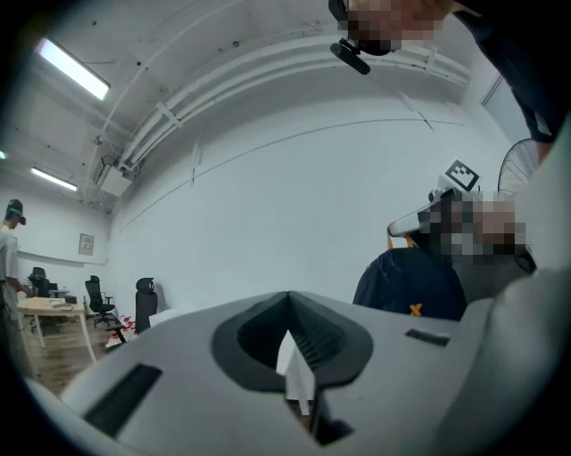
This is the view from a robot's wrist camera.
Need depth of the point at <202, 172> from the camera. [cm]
118.8 cm
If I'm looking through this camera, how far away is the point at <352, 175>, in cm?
80.4 cm
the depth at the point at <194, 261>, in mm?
1000 mm
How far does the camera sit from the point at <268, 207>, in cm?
91.6 cm
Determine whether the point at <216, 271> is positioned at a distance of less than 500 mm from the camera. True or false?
false
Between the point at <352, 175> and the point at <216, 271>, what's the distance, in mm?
1186 mm
